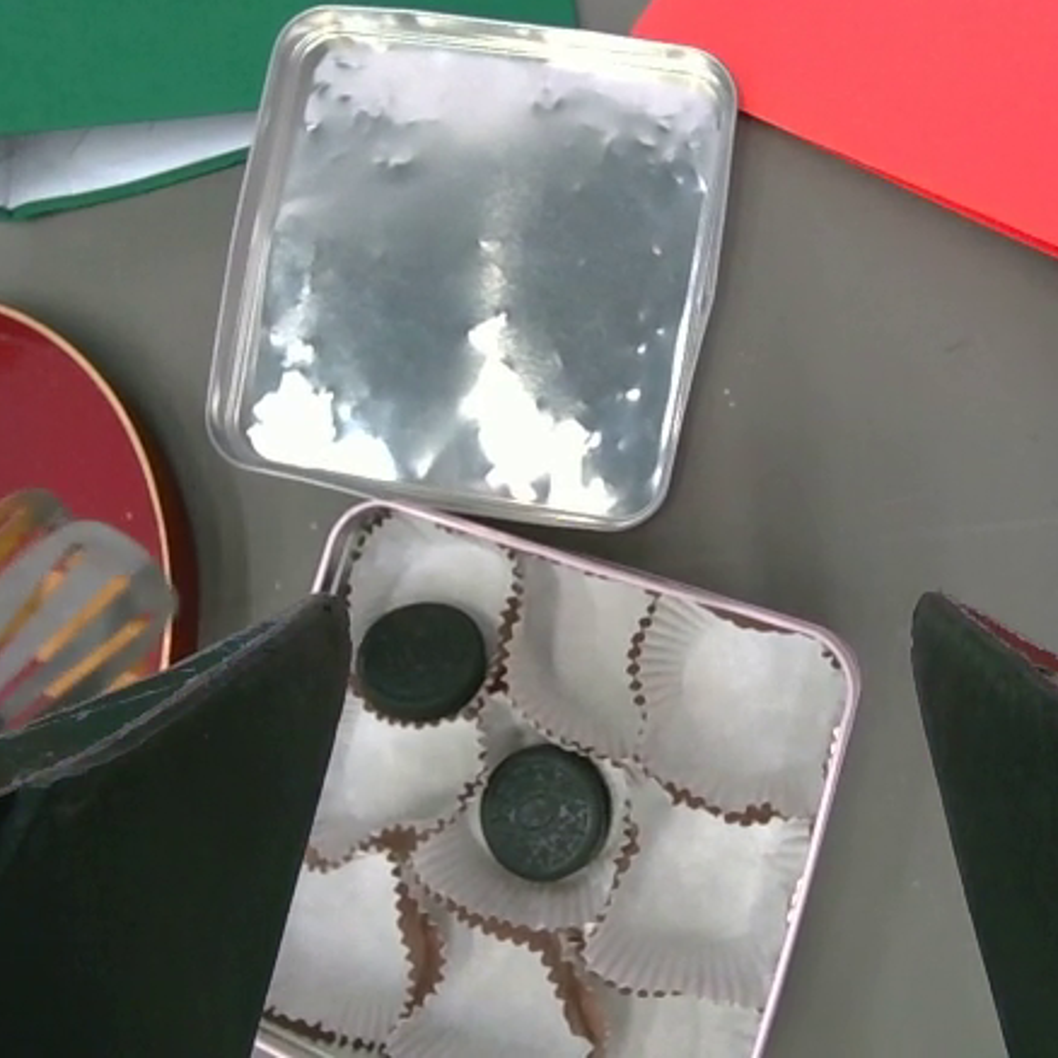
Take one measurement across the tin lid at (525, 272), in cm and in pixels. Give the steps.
True span ≈ 19.1 cm
Endpoints: (235, 227), (712, 301)
Span in pixels = √((712 − 235)² + (301 − 227)²) = 483 px
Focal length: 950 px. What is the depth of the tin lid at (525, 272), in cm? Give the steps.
Distance from the camera = focal length × true span ÷ span in pixels = 950 × 19.1 ÷ 483 = 37.6 cm
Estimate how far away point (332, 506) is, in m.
0.384
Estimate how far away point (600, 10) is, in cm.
38.7
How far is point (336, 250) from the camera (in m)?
0.371
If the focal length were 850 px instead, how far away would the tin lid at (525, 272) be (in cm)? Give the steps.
Distance from the camera = focal length × true span ÷ span in pixels = 850 × 19.1 ÷ 483 = 33.6 cm
